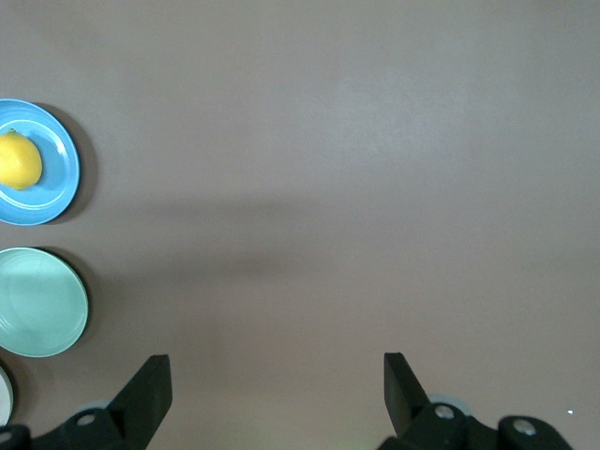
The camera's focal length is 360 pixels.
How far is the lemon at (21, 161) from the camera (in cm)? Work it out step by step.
Physical span ≈ 8.3 cm
Opposite edges: (21, 135), (21, 189)
Span in the image = 189 − 135 = 54 px
Depth = focal length × physical span ÷ span in the image = 360 × 8.3 ÷ 54 = 55.3 cm
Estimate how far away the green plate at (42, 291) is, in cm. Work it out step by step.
Physical span ≈ 18.5 cm
Opposite edges: (44, 251), (44, 356)
Span in the image = 356 − 251 = 105 px
Depth = focal length × physical span ÷ span in the image = 360 × 18.5 ÷ 105 = 63.4 cm
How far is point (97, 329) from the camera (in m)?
0.635
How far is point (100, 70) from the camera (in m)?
0.552
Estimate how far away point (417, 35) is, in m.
0.526
